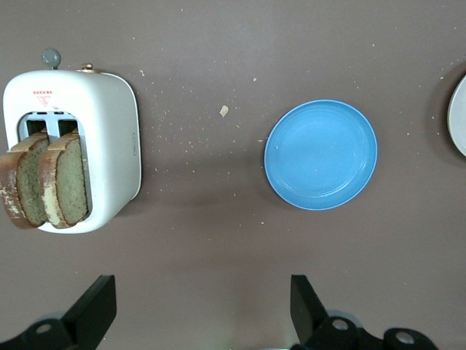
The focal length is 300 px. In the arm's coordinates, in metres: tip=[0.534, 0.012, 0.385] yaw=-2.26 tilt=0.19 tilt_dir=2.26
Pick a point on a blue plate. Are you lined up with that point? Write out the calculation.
Blue plate: pixel (322, 146)
Spot straight below the gripper: (224, 143)
Error right in the picture ≈ 0.176 m
Error up in the picture ≈ -0.008 m
Picture right, in the arm's axes = (cos(yaw), sin(yaw)) = (cos(-2.26), sin(-2.26)) = (-0.636, -0.772)
Picture up, in the arm's axes = (-sin(yaw), cos(yaw)) = (0.772, -0.636)
Move = error right × picture right + error up × picture up = 0.176 × (-0.636, -0.772) + (-0.008) × (0.772, -0.636) = (-0.118, -0.131) m
New position = tip + move = (0.534, 0.012) + (-0.118, -0.131) = (0.416, -0.119) m
Distance to move = √((-0.118)² + (-0.131)²) = 0.176 m
Lined up (within 0.02 m)? 0.176 ≥ 0.02, so no
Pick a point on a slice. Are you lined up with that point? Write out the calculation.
Slice: pixel (18, 165)
Spot straight below the gripper: (224, 143)
Error right in the picture ≈ -0.223 m
Error up in the picture ≈ 0.024 m (measured in the arm's xy plane; from this camera angle, the point appears below the landing spot)
Picture right, in the arm's axes = (cos(yaw), sin(yaw)) = (cos(-2.26), sin(-2.26)) = (-0.636, -0.772)
Picture up, in the arm's axes = (-sin(yaw), cos(yaw)) = (0.772, -0.636)
Move = error right × picture right + error up × picture up = -0.223 × (-0.636, -0.772) + 0.024 × (0.772, -0.636) = (0.160, 0.157) m
New position = tip + move = (0.534, 0.012) + (0.160, 0.157) = (0.694, 0.169) m
Distance to move = √(0.160² + 0.157²) = 0.224 m
Lined up (within 0.02 m)? 0.224 ≥ 0.02, so no
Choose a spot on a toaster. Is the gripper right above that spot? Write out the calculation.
Toaster: pixel (86, 100)
Spot straight below the gripper: (224, 143)
Error right in the picture ≈ -0.168 m
Error up in the picture ≈ 0.089 m
Picture right, in the arm's axes = (cos(yaw), sin(yaw)) = (cos(-2.26), sin(-2.26)) = (-0.636, -0.772)
Picture up, in the arm's axes = (-sin(yaw), cos(yaw)) = (0.772, -0.636)
Move = error right × picture right + error up × picture up = -0.168 × (-0.636, -0.772) + 0.089 × (0.772, -0.636) = (0.176, 0.073) m
New position = tip + move = (0.534, 0.012) + (0.176, 0.073) = (0.710, 0.085) m
Distance to move = √(0.176² + 0.073²) = 0.191 m
Lined up (within 0.02 m)? 0.191 ≥ 0.02, so no
